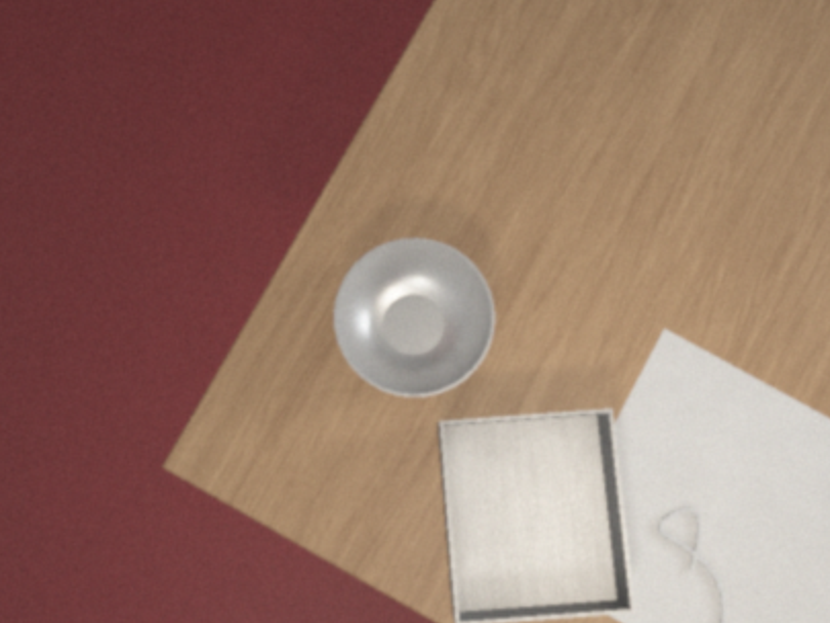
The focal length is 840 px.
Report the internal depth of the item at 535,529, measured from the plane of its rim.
6.0 cm

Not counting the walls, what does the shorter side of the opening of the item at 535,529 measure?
18.9 cm

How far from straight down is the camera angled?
10 deg

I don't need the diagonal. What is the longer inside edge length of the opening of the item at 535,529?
21.5 cm

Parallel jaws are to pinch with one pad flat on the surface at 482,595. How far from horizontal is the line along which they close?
90 deg

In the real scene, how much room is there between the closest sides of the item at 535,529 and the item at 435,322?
3.1 cm

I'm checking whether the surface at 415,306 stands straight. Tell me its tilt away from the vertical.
90 deg

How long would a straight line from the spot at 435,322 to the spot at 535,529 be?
27.4 cm

